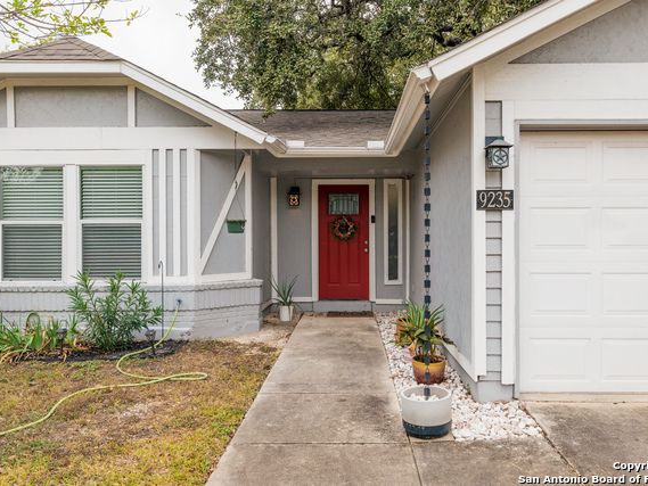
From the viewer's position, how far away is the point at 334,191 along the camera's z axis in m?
7.23

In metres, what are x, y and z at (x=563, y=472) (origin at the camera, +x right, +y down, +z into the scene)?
(1.30, 1.25, 2.35)

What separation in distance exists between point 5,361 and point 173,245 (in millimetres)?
2027

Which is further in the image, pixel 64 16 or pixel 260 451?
pixel 64 16

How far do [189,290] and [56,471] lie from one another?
2937 millimetres

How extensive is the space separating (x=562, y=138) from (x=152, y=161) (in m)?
4.40

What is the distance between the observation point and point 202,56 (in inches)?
438

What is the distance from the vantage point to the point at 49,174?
541 cm

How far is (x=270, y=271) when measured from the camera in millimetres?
7160

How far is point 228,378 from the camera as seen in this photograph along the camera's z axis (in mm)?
4068

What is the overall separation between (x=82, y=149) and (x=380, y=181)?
4.18m

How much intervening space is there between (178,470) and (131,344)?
3.06 meters

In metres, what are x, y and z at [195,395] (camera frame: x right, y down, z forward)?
(-1.05, 1.25, 3.66)

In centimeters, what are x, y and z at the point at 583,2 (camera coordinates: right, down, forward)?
(183, -170, 306)

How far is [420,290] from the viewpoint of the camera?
19.3 ft

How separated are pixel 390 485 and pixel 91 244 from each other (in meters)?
4.61

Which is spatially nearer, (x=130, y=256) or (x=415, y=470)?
(x=415, y=470)

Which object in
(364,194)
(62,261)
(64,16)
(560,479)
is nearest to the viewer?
(560,479)

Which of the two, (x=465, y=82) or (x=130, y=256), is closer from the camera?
(x=465, y=82)

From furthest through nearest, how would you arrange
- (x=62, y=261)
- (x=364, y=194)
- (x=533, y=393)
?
(x=364, y=194), (x=62, y=261), (x=533, y=393)

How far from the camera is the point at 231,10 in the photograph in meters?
8.41

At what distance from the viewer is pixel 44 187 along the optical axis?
17.7 feet

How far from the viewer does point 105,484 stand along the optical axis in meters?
2.37
